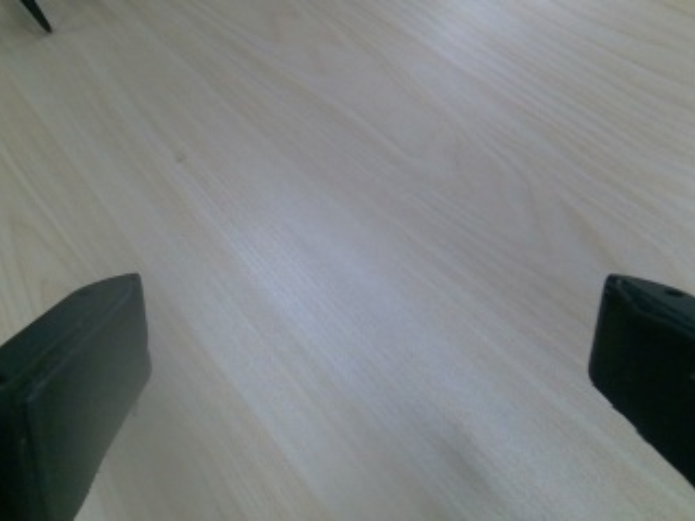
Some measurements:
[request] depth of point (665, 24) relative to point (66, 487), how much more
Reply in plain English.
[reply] Around 18.8 cm deeper.
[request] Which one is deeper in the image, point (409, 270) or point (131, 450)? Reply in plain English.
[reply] Point (409, 270), it's more distant.
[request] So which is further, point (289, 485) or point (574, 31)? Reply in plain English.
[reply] Probably point (574, 31).
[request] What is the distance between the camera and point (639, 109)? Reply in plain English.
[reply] Somewhere near 22.7 cm.
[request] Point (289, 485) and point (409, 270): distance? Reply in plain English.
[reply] About 9.1 cm, straight-line.
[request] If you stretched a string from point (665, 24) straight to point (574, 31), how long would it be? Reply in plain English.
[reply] Somewhere around 4.6 cm.
